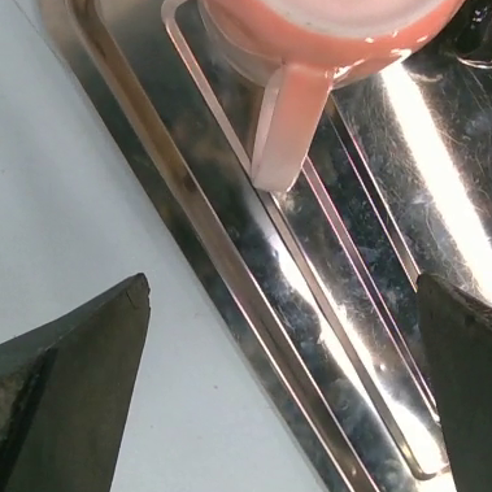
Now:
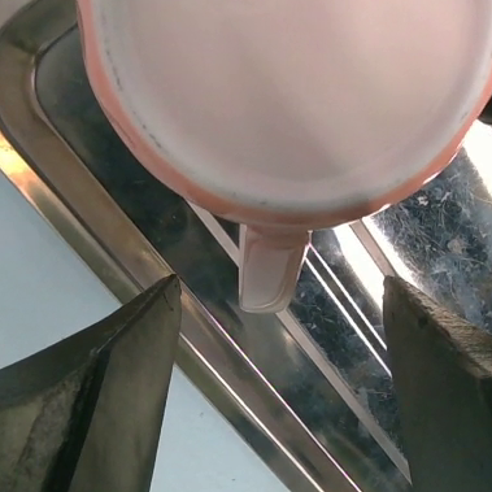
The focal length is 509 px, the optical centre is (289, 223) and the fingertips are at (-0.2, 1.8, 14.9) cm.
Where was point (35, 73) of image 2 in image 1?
out of view
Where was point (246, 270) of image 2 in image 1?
[269, 128]
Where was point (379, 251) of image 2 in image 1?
[368, 176]
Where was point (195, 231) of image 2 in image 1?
[213, 136]
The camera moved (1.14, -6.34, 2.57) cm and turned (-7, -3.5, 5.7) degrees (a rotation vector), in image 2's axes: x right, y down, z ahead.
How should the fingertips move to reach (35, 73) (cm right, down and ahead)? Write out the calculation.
Match in image 1: out of view, so can't triangulate
Estimated depth ≈ 16.7 cm
Right of the camera = (x - centre x) · depth / focal length = (35 - 289) · 16.7 / 509 = -8.3 cm
Down from the camera = (y - centre y) · depth / focal length = (73 - 223) · 16.7 / 509 = -4.9 cm
From the fingertips = (right, down, depth) - fingertips = (-8.3, -4.9, 16.7) - (-0.2, 1.8, 14.9) = (-8.1, -6.7, 1.8) cm
Would closing now pinch that exact spot? no
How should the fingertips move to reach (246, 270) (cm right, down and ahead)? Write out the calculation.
Match in image 1: (269, 128)
Lens distortion: small
Corrected for the turn = (269, 128) rotated by (7, 3.5, -5.7) degrees = (287, 63)
Parallax in y = 63 - 270 = -207 px
Pixels from centre = 63 - 223 = -160 px
Depth = (focal length · move down - pixels from centre · move ahead) / parallax = (509 · (-6.34) - (-160) · 2.57) / (-207) = (-3227.06 - (-411.2)) / (-207) = -2815.86 / (-207) = 13.6 cm
Right of the camera = (x - centre x) · depth / focal length = (246 - 289) · 13.6 / 509 = -1.1 cm
Down from the camera = (y - centre y) · depth / focal length = (270 - 223) · 13.6 / 509 = 1.3 cm
From the fingertips = (right, down, depth) - fingertips = (-1.1, 1.3, 13.6) - (-0.2, 1.8, 14.9) = (-0.9, -0.5, -1.3) cm
Would closing now pinch that exact spot? maybe
